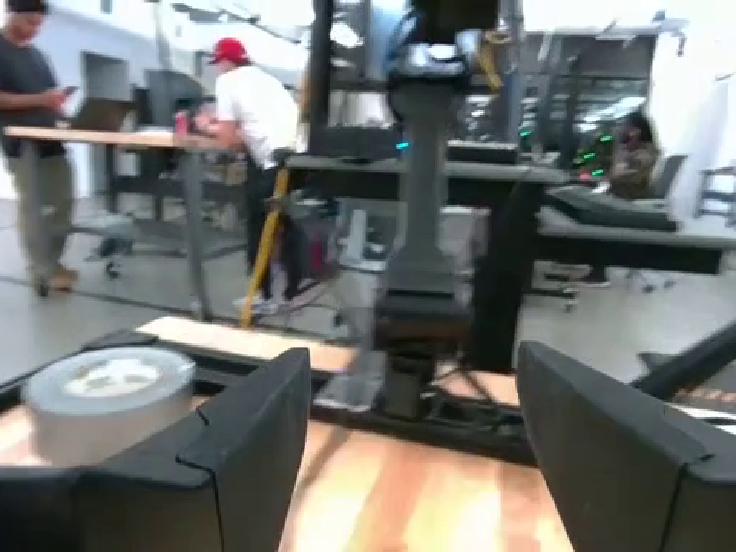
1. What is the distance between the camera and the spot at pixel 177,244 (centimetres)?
297.0 centimetres
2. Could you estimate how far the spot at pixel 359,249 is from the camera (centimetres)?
239.8 centimetres
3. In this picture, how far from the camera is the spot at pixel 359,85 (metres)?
0.803 metres
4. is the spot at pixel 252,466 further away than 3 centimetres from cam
yes
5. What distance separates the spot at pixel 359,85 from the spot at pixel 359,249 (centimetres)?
160.5 centimetres
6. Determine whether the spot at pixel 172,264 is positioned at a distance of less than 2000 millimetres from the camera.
no
